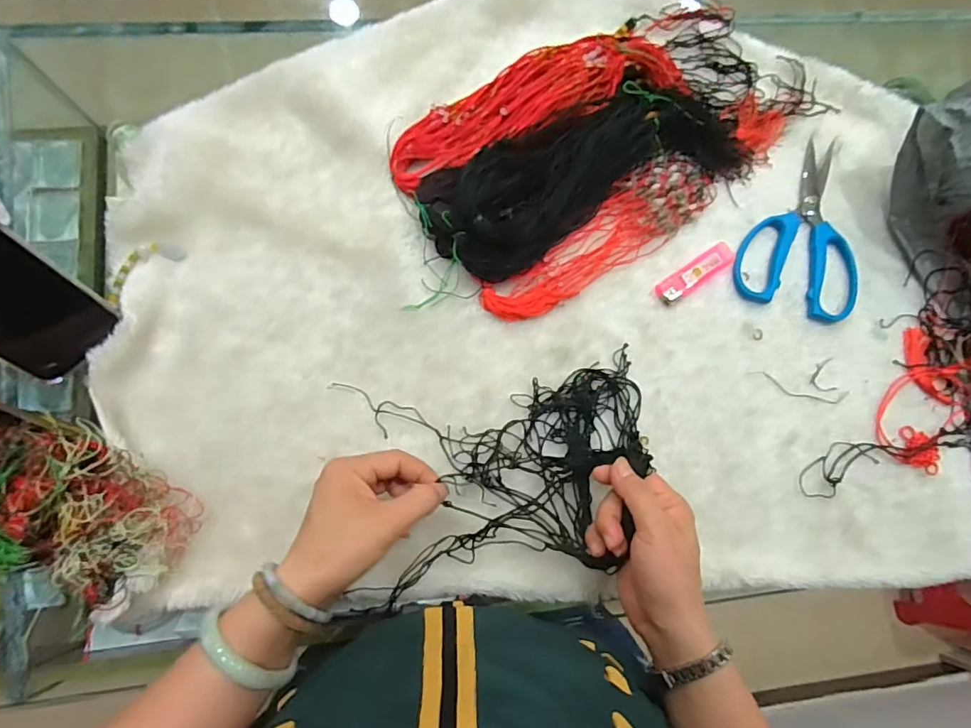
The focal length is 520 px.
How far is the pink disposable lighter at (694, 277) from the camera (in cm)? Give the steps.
Opposite edges: (658, 299), (731, 249)
Physical size across the line of sight: about 8.0 cm
Apparent size = sqrt((731 - 658)^2 + (299 - 249)^2) = 88 px
Depth = focal length * physical size / apparent size = 520 * 8.0 / 88 = 47.3 cm
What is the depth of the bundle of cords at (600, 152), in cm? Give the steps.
Opposite edges: (430, 239), (717, 109)
Physical size across the line of sight: about 27.2 cm
Apparent size = sqrt((717 - 430)^2 + (239 - 109)^2) = 315 px
Depth = focal length * physical size / apparent size = 520 * 27.2 / 315 = 44.9 cm
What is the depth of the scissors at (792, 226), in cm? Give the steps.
Opposite edges: (810, 139), (810, 320)
Physical size across the line of sight: about 17.1 cm
Apparent size = 320 - 139 = 181 px
Depth = focal length * physical size / apparent size = 520 * 17.1 / 181 = 49.1 cm
